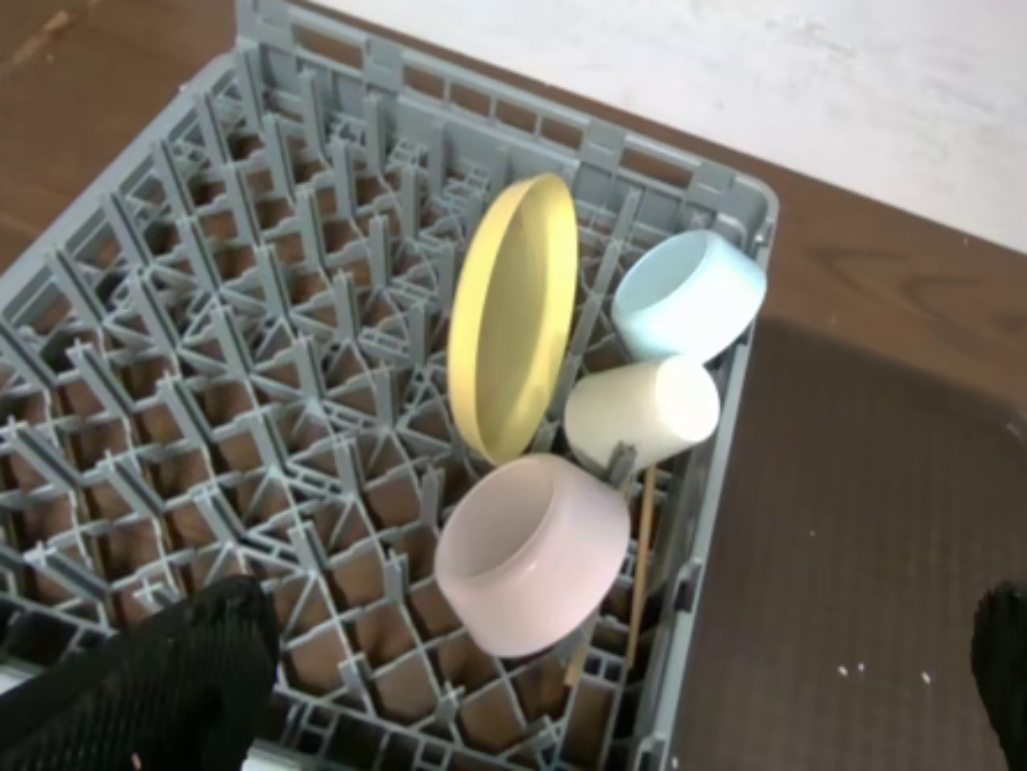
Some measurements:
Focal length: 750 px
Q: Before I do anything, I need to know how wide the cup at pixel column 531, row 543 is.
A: 107mm or so.
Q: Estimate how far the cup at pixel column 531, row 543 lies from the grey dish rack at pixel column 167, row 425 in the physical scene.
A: Estimated: 283mm.
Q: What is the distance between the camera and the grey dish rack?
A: It's about 501mm away.
